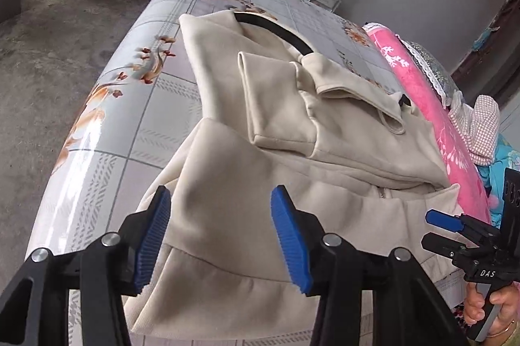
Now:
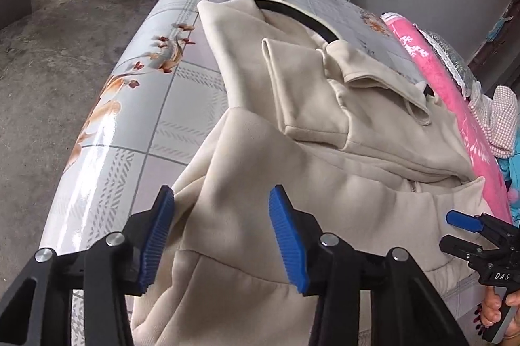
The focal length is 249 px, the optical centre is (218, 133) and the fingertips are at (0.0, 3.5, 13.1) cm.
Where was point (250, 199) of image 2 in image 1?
[219, 201]
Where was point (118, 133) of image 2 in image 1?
[102, 139]
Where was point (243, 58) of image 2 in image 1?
[218, 71]
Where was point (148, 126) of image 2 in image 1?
[129, 133]
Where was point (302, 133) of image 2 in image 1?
[270, 142]
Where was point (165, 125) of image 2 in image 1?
[145, 132]
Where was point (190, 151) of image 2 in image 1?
[166, 156]
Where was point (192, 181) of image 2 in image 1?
[166, 183]
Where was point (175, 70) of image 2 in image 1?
[155, 81]
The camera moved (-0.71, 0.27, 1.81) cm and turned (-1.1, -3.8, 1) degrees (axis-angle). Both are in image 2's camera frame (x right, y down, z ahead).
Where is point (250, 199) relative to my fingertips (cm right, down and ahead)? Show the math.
In image 1: (219, 201)
Lens distortion: too large to triangulate
Estimated depth: about 13.0 cm
Right of the camera: about 1.8 cm
Down from the camera: about 3.6 cm
Offset = (right, down, depth) - fingertips = (1.8, 3.6, 13.0) - (0.0, 3.5, 13.1) = (1.8, 0.1, -0.1) cm
If I closed now, would that point be between the fingertips? yes
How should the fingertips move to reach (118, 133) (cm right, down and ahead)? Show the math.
In image 1: (102, 139)
Lens distortion: small
With the camera's turn undone = (102, 139) rotated by (1.1, 3.8, -1) degrees = (122, 136)
Parallax in x = 122 - 118 = 4 px, too small to triangulate
Estimated depth: about 16.1 cm
Right of the camera: about -6.9 cm
Down from the camera: about 0.0 cm
Offset = (right, down, depth) - fingertips = (-6.9, 0.0, 16.1) - (0.0, 3.5, 13.1) = (-6.9, -3.5, 3.0) cm
If I closed now, would that point be between the fingertips? no
